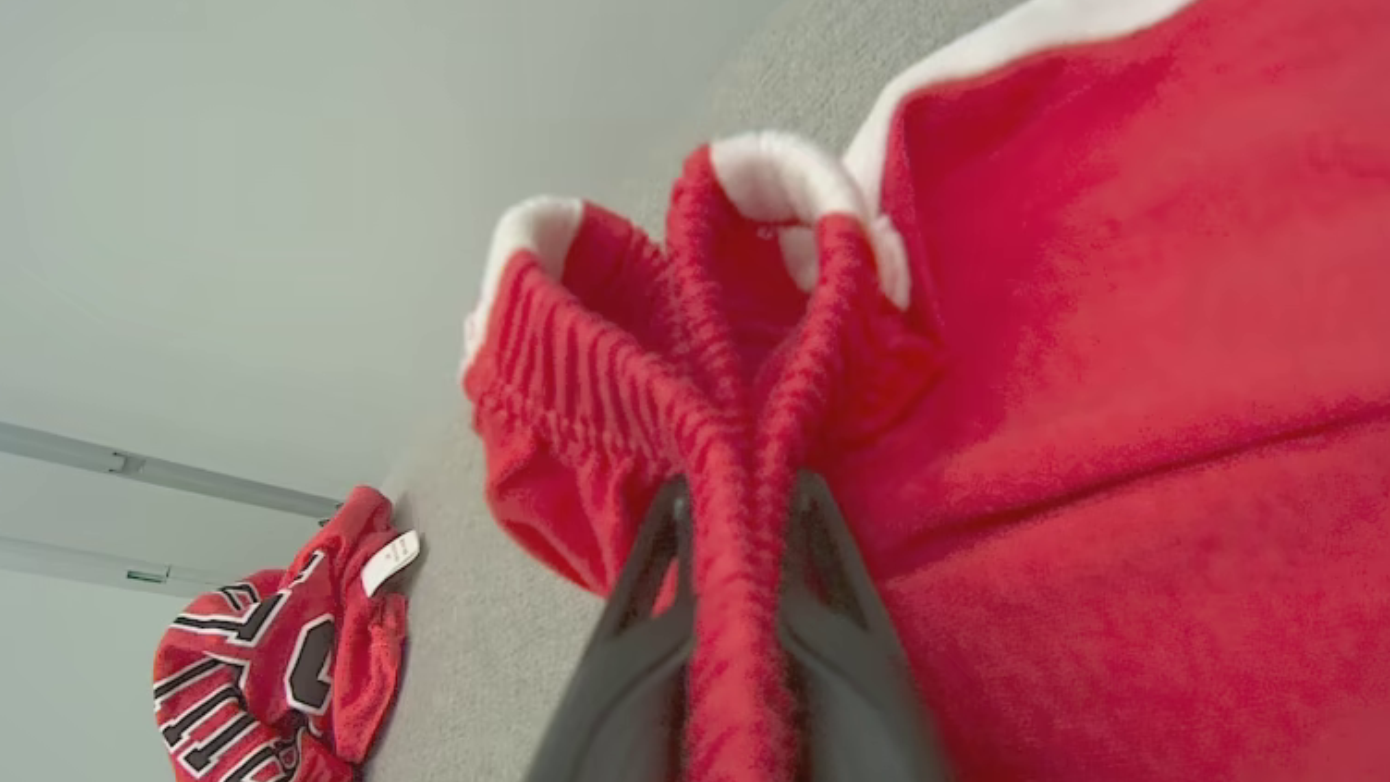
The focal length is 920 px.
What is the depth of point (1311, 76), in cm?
12.1
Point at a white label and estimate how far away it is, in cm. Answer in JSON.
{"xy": [390, 561], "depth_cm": 43.2}
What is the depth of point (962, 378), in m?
0.145
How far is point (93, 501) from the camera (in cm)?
108.2
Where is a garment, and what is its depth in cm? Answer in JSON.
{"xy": [285, 644], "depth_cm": 40.8}
